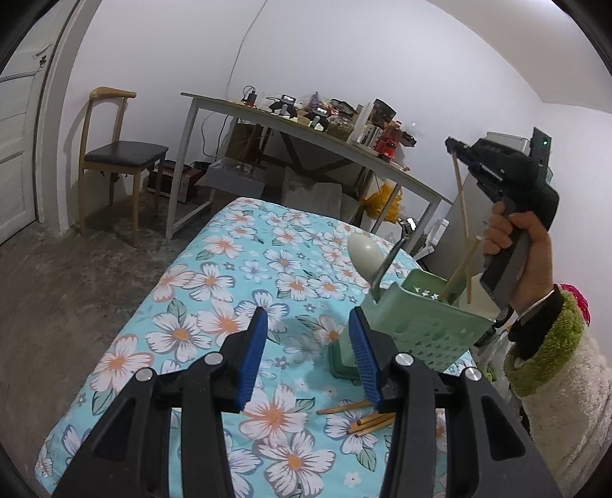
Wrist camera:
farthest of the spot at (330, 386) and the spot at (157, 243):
the spot at (157, 243)
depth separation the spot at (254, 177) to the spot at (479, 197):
58.7 cm
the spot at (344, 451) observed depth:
16.7 cm
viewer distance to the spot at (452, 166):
193.1 cm
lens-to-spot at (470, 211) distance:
177.4 cm
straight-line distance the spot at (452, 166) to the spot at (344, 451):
247.6 cm
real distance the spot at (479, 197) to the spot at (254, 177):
189.6 cm
